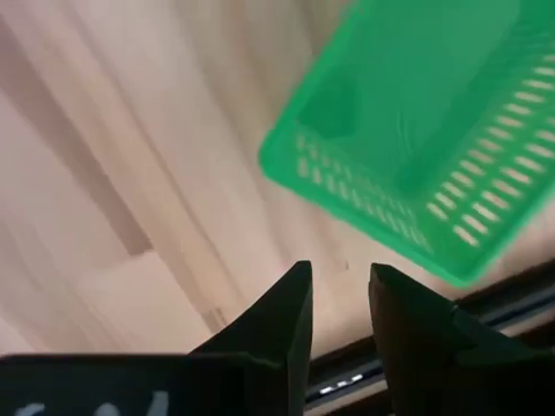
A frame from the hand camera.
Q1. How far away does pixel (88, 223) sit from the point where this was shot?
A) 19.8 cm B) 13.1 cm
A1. A

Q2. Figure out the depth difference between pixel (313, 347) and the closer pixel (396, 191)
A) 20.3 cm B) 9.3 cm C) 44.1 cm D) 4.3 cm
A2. D

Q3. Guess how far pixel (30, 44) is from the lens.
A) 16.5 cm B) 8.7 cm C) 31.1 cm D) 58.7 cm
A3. A

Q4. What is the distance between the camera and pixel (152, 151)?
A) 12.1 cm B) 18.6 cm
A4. B

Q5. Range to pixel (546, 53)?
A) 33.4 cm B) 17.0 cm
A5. B

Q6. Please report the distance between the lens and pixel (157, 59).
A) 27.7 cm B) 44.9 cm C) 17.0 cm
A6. C

